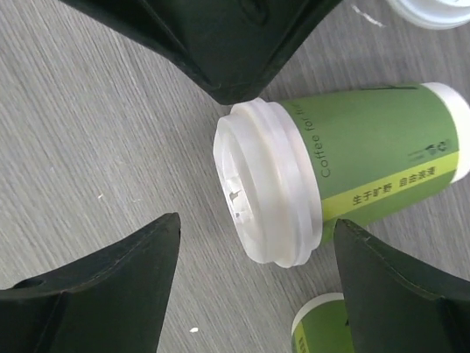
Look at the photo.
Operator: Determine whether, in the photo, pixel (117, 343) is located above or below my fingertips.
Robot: below
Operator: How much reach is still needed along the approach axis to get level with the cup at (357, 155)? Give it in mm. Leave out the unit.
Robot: 25
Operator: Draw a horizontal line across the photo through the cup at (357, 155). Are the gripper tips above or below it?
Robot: below
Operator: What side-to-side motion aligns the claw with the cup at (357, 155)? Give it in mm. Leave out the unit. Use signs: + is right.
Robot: +45
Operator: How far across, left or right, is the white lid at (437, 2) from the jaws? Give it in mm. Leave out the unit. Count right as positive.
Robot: +104
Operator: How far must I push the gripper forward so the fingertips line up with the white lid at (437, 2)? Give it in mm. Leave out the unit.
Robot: 126
